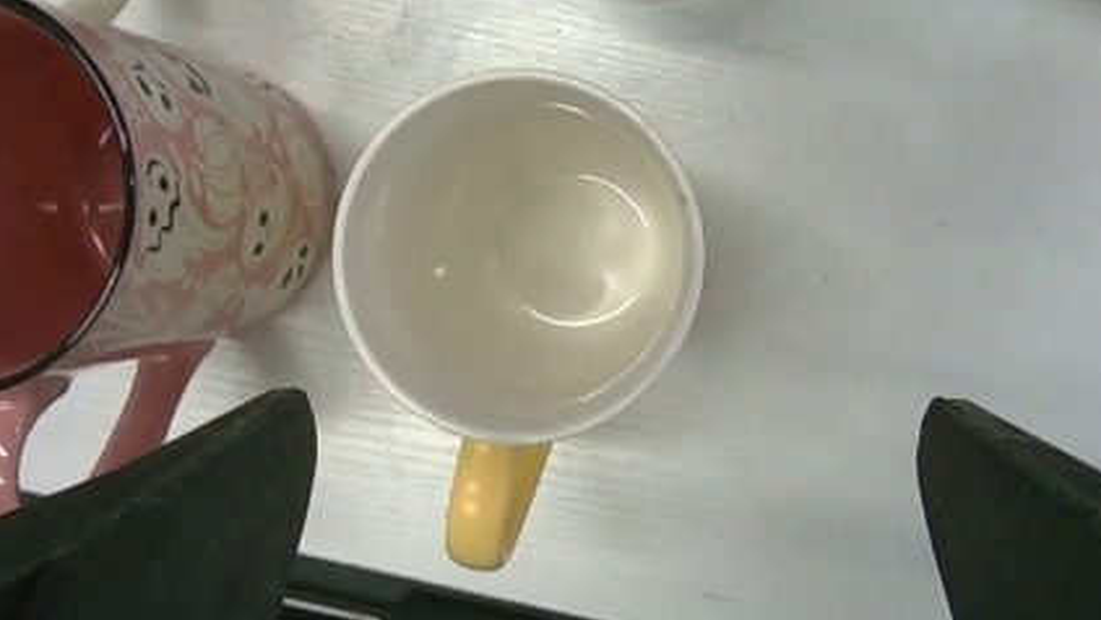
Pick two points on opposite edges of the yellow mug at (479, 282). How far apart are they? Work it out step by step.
Physical size ≈ 7.6 cm
Edges: (353, 178), (628, 405)
Size in pixels = sqrt((628 - 353)^2 + (405 - 178)^2) = 357 px
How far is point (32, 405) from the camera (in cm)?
22.2
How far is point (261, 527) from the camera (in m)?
0.13
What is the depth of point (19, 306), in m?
0.26
